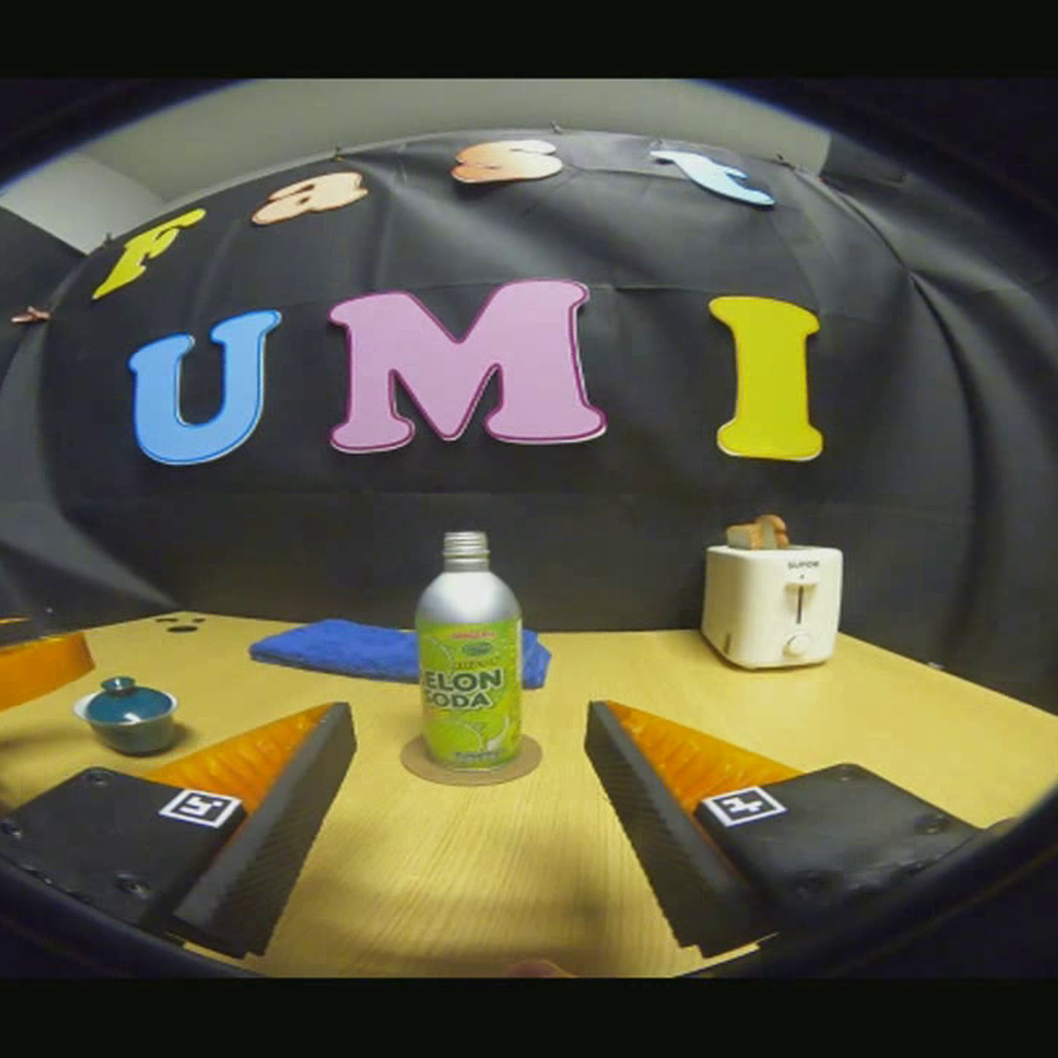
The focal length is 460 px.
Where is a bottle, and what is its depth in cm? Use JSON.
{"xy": [468, 664], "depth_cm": 26.7}
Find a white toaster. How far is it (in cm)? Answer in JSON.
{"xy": [772, 603], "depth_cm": 40.3}
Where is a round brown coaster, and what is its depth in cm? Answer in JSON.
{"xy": [473, 776], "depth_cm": 26.5}
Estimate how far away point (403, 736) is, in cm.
33.2
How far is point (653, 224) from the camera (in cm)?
51.1
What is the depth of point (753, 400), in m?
0.531
